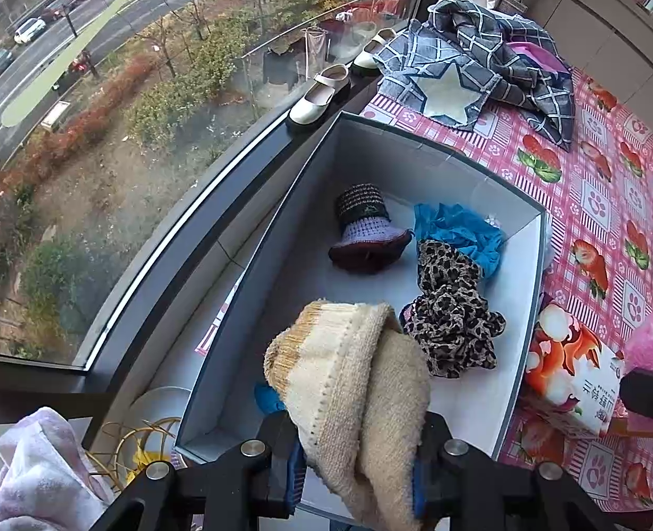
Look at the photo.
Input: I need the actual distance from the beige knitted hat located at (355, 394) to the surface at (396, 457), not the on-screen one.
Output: 19 mm
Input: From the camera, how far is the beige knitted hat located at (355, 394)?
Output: 74 mm
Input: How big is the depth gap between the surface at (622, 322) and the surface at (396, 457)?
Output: 241 mm
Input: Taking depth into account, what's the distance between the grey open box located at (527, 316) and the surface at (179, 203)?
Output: 776 mm
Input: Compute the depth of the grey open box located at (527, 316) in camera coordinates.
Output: 209 mm
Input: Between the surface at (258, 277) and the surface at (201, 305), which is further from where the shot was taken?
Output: the surface at (201, 305)
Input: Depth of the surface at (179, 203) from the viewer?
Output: 744 mm
